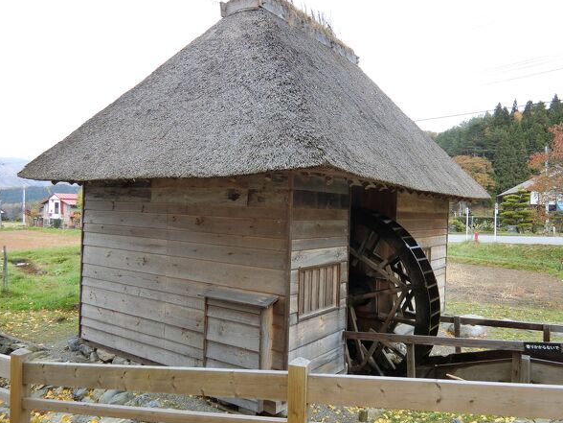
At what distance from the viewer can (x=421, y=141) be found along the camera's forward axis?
31.6 ft

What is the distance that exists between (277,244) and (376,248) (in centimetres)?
338

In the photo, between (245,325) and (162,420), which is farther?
(245,325)

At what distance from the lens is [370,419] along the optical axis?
15.9 feet

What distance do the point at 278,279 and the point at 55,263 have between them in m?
13.6

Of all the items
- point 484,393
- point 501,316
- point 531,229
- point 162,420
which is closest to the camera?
point 484,393

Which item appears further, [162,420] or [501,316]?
[501,316]

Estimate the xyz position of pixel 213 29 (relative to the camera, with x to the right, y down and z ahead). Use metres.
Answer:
(-1.27, -3.38, 7.52)

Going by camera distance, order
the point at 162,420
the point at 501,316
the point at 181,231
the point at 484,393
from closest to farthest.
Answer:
the point at 484,393 < the point at 162,420 < the point at 181,231 < the point at 501,316

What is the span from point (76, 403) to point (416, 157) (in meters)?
6.58

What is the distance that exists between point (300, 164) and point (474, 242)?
22.3 m

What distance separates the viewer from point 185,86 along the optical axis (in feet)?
20.9

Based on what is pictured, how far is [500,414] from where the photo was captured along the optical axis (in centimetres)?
211

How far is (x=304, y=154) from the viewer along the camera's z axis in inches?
154

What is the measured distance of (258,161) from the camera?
4077mm

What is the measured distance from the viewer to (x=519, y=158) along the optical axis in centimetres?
3680

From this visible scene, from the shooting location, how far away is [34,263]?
15182 millimetres

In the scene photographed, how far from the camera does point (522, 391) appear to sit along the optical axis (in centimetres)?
211

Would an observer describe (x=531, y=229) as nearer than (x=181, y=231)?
No

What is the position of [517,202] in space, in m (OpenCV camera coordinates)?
(17.88, -0.65, 30.04)

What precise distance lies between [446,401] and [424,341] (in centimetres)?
334

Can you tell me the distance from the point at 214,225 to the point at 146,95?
3.17 m

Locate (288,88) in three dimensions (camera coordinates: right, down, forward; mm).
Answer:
(89, -1491, 4896)
